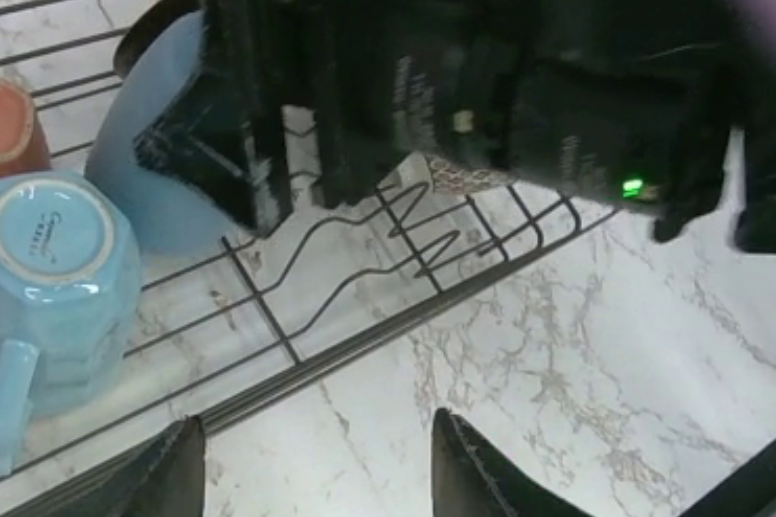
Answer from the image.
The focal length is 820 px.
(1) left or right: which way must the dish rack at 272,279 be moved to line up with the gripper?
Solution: right
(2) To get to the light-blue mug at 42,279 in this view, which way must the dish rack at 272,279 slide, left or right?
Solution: left
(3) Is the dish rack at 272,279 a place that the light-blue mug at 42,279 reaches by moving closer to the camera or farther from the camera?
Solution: farther
